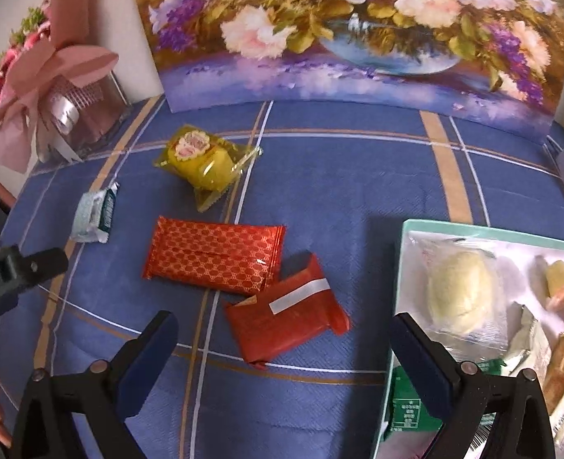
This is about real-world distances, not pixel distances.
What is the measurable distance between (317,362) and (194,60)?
1.188 ft

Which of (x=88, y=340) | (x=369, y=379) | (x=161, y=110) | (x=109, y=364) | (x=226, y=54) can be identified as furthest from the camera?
(x=161, y=110)

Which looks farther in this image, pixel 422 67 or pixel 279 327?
pixel 422 67

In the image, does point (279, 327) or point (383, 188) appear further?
point (383, 188)

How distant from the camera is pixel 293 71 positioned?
266 millimetres

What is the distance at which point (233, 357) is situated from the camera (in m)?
0.17

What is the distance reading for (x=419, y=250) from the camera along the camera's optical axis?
0.17 m

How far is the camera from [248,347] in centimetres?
14.5

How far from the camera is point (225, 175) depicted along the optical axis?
0.706ft

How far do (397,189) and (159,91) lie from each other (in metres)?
0.44

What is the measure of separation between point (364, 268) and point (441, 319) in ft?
0.24

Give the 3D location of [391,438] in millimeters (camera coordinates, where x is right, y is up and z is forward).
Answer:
(75, -142, 116)

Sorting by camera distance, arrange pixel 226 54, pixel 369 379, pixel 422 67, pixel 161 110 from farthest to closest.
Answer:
pixel 161 110, pixel 226 54, pixel 422 67, pixel 369 379

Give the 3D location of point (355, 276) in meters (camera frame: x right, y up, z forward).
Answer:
(0.055, -0.035, 0.182)

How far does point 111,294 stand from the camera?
0.20 meters

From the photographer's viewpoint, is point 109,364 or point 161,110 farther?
point 161,110

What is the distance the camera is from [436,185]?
0.21m

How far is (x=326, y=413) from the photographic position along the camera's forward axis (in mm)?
137

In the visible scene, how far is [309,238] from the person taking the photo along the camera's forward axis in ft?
0.66

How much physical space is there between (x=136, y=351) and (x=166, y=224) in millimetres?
169

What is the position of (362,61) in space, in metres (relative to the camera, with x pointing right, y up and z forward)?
(0.094, 0.197, 0.238)

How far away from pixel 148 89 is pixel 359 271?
0.47 m

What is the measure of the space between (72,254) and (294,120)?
1.057 feet
